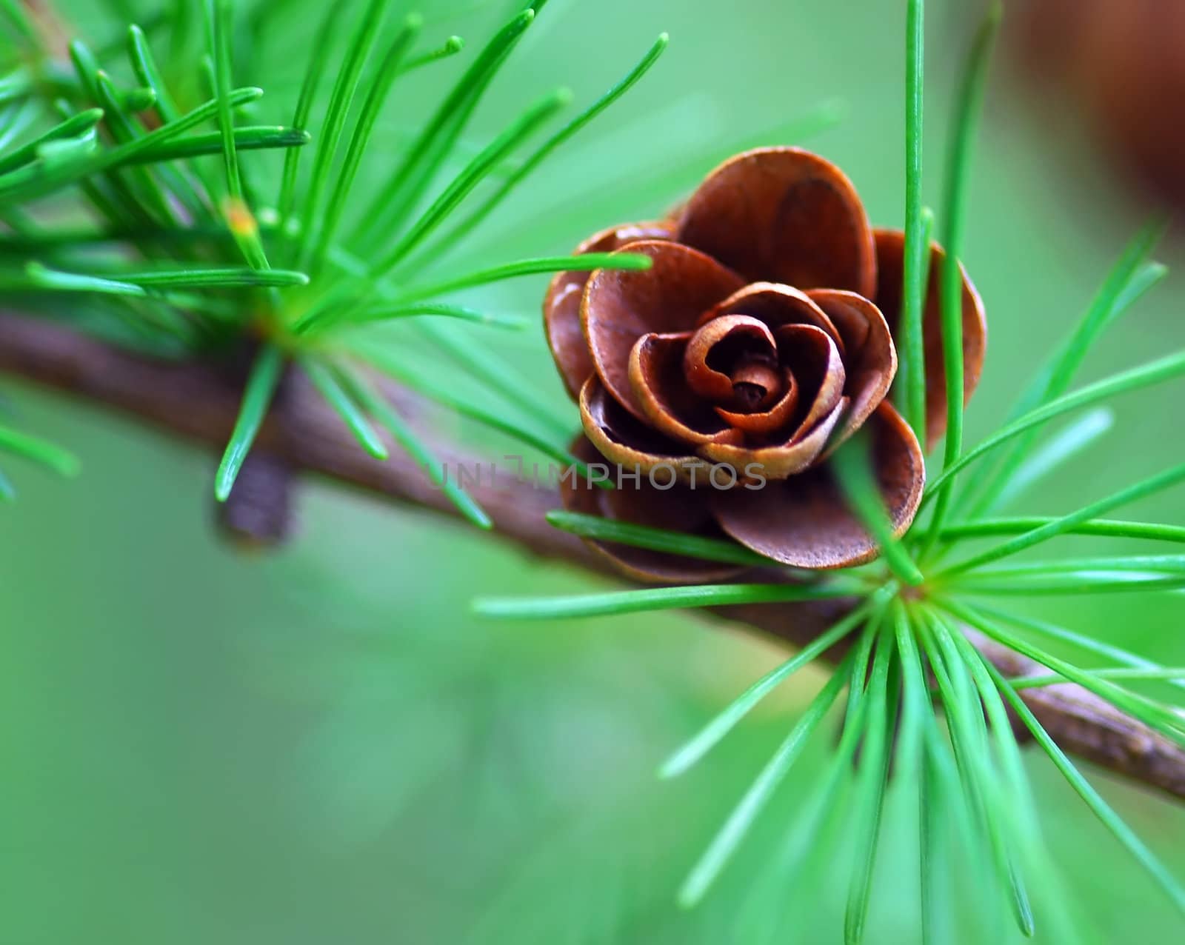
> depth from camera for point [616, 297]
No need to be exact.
~3 inches
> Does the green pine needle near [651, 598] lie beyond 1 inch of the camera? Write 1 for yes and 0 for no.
1
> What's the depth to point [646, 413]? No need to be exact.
~3 inches
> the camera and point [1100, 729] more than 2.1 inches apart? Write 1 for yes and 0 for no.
1
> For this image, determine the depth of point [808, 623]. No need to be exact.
~3 inches
